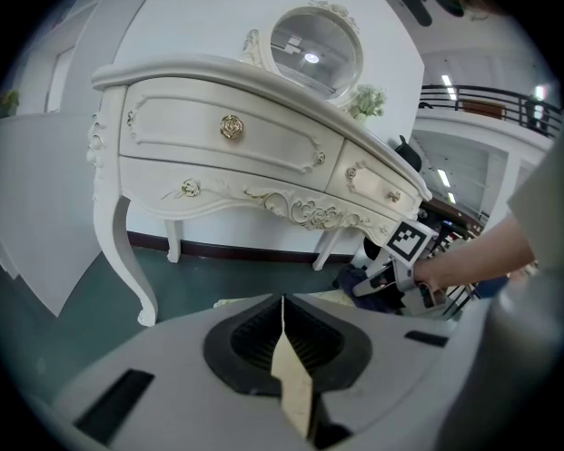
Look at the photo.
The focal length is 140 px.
If you stretched a string from the surface at x=305, y=156 straight to the surface at x=307, y=228, how long would it be? Spell it out.
Answer:
one hundred fifty-four millimetres
Find the distance between the surface at x=305, y=156 and the camera. Spell it out.
Answer:
two hundred twenty-eight millimetres
What's nearer the camera in this picture, the surface at x=283, y=215 or the surface at x=354, y=328?
Answer:
the surface at x=354, y=328
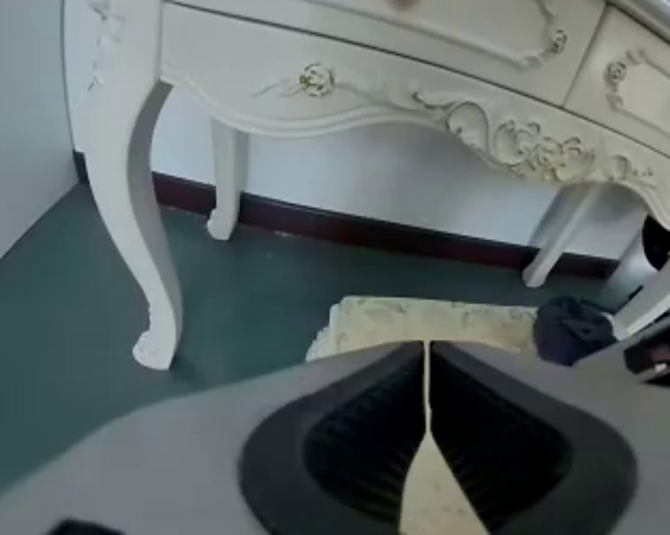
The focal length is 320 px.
If you stretched a string from the surface at x=506, y=223 straight to the surface at x=394, y=221, how long would it be? Spell it out.
Answer:
three hundred forty-six millimetres
Find the distance between the surface at x=437, y=144 and the camera. Spell it out.
Answer:
seven hundred twenty-one millimetres
What's nearer the camera in this picture, the surface at x=311, y=253 or the surface at x=510, y=360?
Answer:
the surface at x=510, y=360
